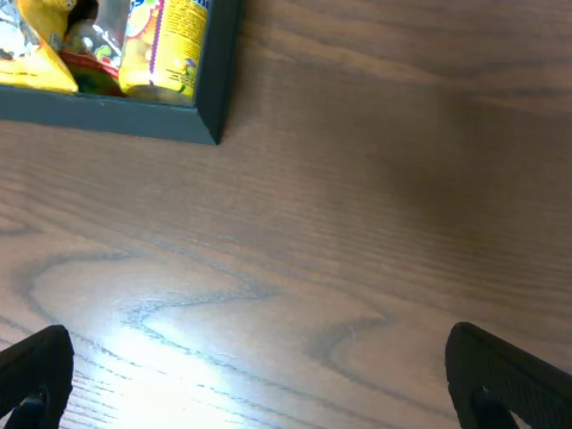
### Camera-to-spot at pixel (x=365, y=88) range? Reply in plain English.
It's about 307mm away.

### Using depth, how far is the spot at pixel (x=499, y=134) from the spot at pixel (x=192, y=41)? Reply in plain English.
Roughly 235mm in a straight line.

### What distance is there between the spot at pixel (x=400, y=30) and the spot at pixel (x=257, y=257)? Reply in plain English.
About 212mm, straight-line.

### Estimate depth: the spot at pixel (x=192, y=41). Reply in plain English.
About 231mm from the camera.

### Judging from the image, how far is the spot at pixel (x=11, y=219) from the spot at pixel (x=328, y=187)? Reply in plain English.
I get 252mm.

